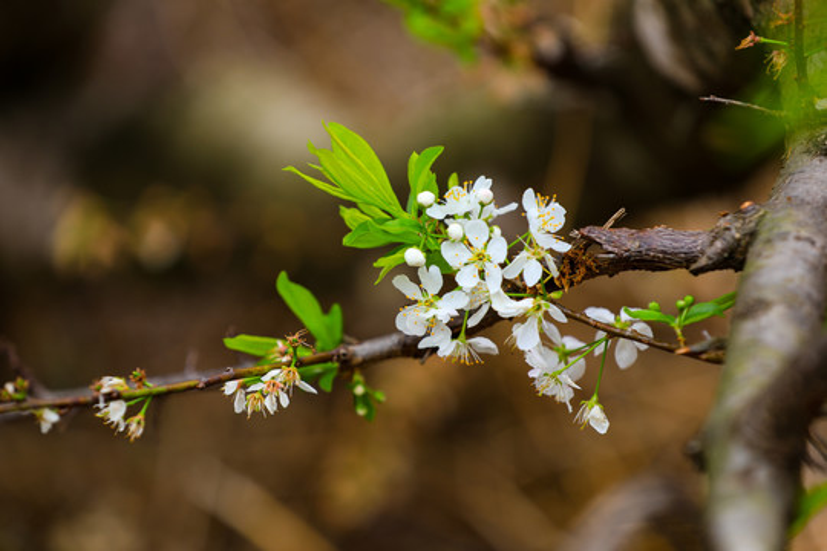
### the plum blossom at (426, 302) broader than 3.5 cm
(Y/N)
N.

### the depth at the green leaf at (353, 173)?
Close to 23.8 cm.

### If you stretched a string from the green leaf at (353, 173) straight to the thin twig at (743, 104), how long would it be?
Estimated: 11.6 cm.

